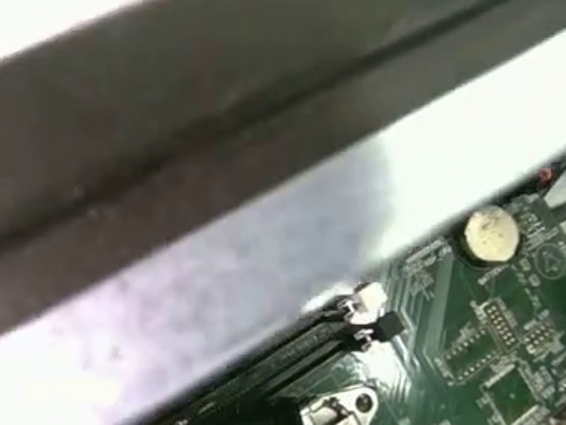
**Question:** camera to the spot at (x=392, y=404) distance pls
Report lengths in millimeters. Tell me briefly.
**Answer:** The camera sees the spot at (x=392, y=404) at a depth of 188 mm.

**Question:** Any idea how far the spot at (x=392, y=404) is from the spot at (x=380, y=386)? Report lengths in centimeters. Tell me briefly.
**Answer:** The 3D distance between the spot at (x=392, y=404) and the spot at (x=380, y=386) comes to 0.7 cm.

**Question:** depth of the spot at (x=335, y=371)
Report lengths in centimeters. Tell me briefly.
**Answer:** The camera is separated from the spot at (x=335, y=371) by 18.4 cm.

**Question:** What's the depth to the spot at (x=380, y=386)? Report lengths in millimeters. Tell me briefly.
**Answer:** The distance from the camera to the spot at (x=380, y=386) is 188 mm.

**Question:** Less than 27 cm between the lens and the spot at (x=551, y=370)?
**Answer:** yes

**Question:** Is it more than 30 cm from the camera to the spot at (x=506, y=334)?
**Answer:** no

